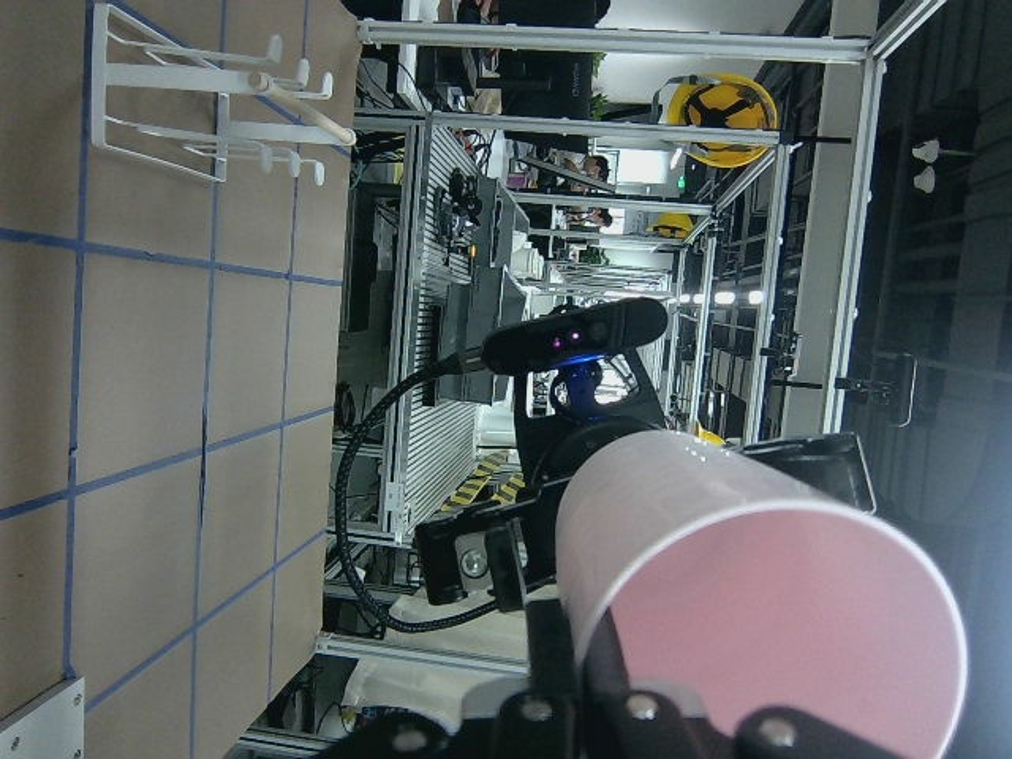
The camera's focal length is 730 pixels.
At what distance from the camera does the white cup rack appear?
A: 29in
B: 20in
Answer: A
